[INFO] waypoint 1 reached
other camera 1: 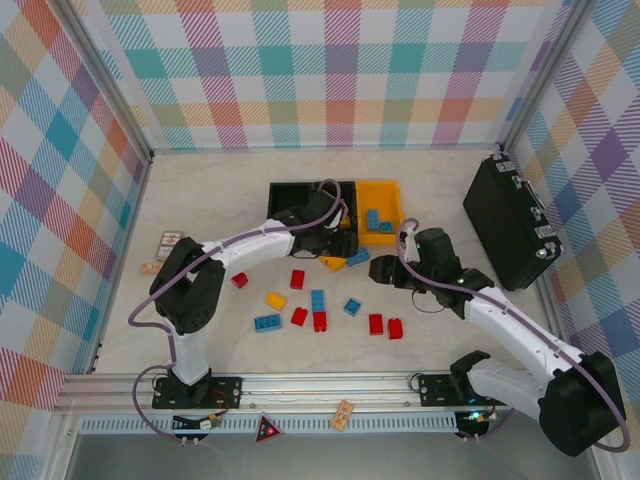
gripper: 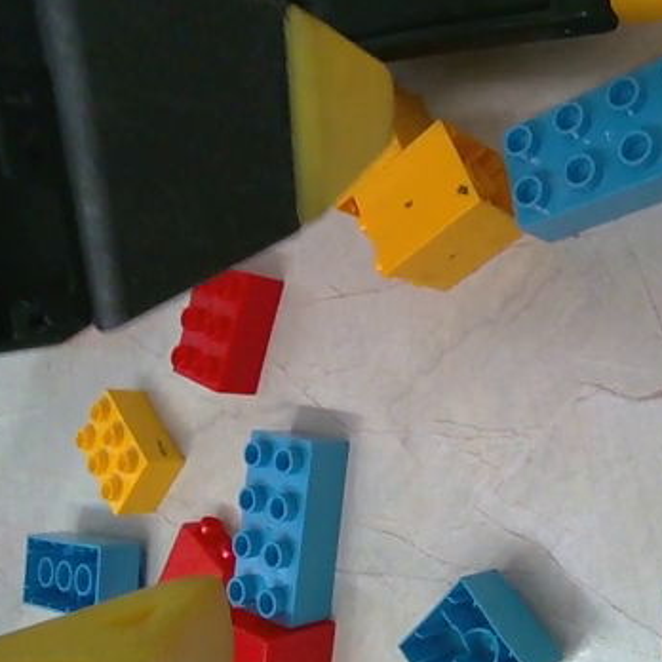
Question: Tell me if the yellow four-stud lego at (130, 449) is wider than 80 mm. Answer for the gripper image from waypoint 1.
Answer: no

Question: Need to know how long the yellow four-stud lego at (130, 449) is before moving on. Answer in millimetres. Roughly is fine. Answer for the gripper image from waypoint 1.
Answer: 54 mm

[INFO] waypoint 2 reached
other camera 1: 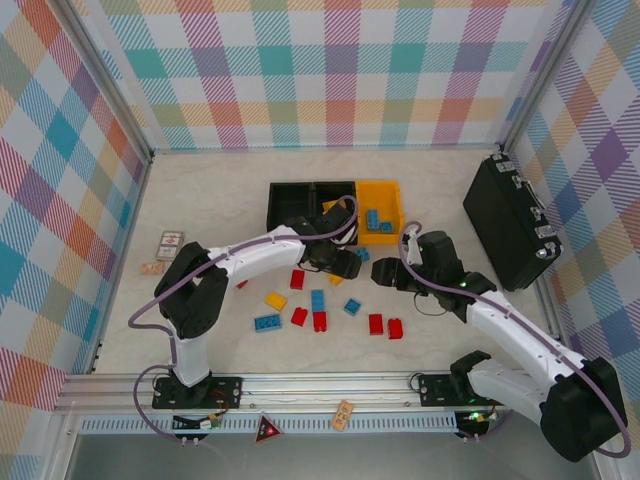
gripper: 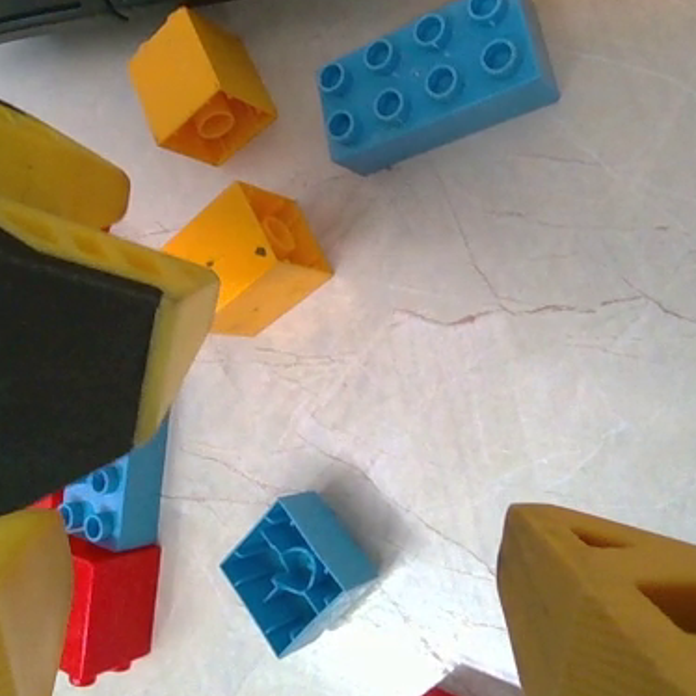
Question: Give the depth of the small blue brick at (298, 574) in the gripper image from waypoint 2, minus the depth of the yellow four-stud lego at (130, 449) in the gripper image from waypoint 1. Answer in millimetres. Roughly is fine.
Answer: -99 mm

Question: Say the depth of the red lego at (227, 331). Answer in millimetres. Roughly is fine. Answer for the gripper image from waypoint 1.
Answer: 287 mm

